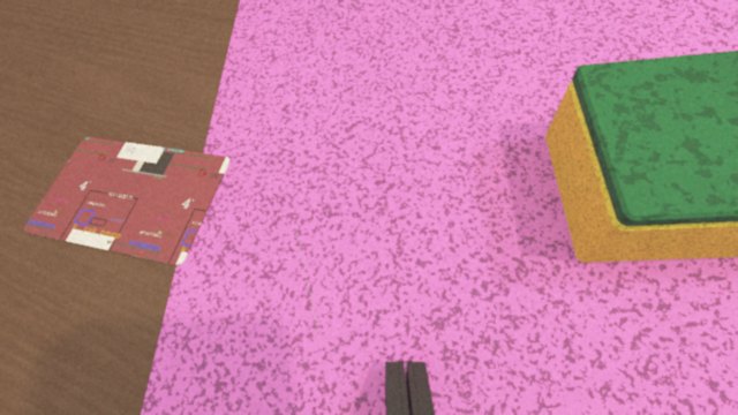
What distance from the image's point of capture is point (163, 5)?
0.241m

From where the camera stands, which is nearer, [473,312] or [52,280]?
[473,312]

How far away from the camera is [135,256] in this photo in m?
0.161

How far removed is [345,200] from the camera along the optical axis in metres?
0.159

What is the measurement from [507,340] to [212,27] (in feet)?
0.753

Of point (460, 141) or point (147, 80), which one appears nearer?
point (460, 141)

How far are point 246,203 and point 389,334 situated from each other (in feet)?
0.273

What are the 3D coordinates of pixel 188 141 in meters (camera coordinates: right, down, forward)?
(-0.090, -0.033, 0.186)

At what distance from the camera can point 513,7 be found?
0.197 meters

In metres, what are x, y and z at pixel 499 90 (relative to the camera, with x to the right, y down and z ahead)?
(0.061, -0.054, 0.174)

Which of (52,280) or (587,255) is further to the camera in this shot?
(52,280)

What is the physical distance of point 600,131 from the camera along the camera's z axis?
0.113 metres

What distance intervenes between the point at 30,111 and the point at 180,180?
11.8cm

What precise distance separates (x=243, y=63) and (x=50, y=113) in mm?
112

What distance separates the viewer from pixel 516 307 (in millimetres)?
131

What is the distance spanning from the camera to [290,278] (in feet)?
0.481

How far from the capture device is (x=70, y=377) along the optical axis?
14.1cm

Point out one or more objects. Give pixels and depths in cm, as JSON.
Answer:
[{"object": "card", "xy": [130, 198], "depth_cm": 17.3}, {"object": "sponge", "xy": [649, 158], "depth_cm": 10.7}]
